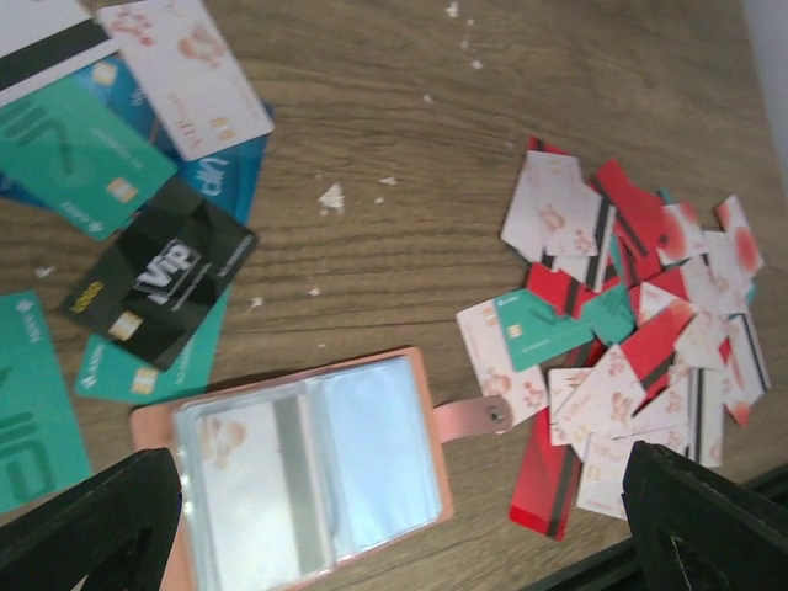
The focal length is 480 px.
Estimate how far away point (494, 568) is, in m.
0.30
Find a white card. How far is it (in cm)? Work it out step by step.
Pixel: (523, 388)
Edge pixels: (467, 309), (532, 415)
Size in the image = sqrt((532 - 467)**2 + (415 - 309)**2) = 124 px
Physical size ~ 8.8 cm
Distance = focal length * physical size / size in the image = 480 * 8.8 / 124 = 34.1 cm
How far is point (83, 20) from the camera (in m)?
0.24
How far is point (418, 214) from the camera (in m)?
0.32
